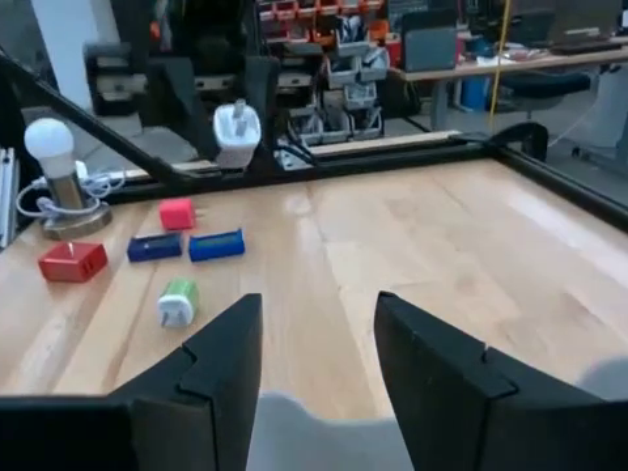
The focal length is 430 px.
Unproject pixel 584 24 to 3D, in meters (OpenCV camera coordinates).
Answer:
(1.466, -1.154, 2.447)

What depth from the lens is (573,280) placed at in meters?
0.39

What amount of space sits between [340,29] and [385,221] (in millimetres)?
1813

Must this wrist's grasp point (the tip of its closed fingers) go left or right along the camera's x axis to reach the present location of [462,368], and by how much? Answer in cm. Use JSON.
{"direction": "right", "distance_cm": 2.2}

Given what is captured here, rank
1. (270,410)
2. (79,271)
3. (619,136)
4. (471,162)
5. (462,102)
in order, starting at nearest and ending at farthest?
(270,410) < (79,271) < (471,162) < (619,136) < (462,102)

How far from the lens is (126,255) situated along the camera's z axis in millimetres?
488

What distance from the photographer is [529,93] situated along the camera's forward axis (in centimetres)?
282.3

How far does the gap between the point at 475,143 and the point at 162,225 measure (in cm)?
49.9

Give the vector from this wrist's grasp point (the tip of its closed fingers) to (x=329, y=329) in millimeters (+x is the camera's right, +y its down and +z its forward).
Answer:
(11, 58, 242)

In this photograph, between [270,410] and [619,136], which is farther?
[619,136]

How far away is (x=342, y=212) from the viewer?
556 mm

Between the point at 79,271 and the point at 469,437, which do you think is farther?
the point at 79,271

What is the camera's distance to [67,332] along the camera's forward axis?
14.35 inches

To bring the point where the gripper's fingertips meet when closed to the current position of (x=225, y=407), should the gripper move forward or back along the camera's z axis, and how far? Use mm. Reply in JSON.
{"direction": "back", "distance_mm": 46}

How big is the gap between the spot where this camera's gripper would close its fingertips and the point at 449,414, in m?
0.04

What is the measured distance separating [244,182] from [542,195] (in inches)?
16.09

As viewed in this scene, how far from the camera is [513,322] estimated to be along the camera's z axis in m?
0.35

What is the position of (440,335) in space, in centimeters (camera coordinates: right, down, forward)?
(2.3, 1.9, 8.1)

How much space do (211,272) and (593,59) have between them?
2508 mm

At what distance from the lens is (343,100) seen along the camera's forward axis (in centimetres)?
221.5

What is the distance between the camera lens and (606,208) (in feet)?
1.58

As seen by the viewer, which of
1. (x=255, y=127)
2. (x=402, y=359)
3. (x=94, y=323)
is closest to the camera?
(x=402, y=359)

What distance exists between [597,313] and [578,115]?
3.35m

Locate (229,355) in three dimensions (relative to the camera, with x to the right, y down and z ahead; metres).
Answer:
(-0.014, 0.020, 0.070)

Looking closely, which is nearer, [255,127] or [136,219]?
[255,127]

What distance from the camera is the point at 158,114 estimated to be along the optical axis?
313mm

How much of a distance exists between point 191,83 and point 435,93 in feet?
8.12
